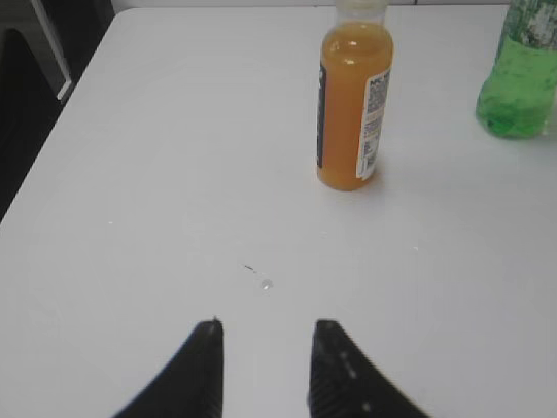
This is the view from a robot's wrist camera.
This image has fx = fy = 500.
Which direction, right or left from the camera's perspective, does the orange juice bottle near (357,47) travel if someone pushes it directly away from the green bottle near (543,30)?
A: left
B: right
A

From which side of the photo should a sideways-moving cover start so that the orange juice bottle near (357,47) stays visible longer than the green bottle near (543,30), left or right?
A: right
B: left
A

